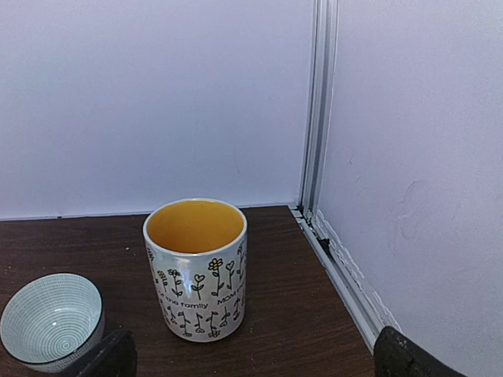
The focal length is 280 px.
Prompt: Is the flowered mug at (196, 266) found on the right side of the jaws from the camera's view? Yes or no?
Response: No

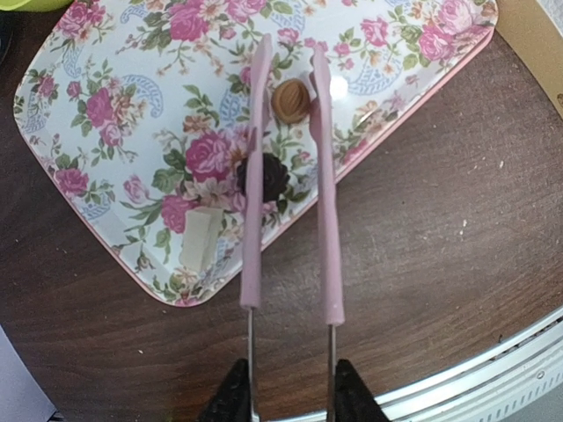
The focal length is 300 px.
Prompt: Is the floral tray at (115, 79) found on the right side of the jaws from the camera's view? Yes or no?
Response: No

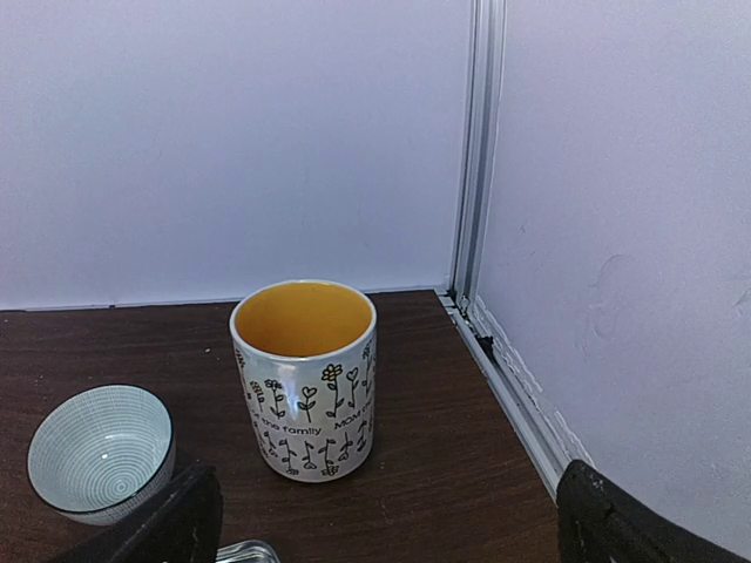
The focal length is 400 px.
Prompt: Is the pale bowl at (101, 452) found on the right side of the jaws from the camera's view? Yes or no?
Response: No

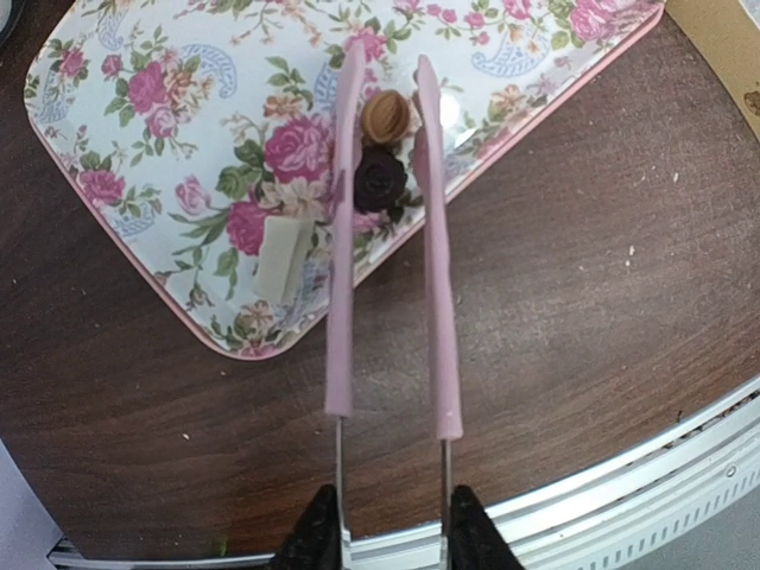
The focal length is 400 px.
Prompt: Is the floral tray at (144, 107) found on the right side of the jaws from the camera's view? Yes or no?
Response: No

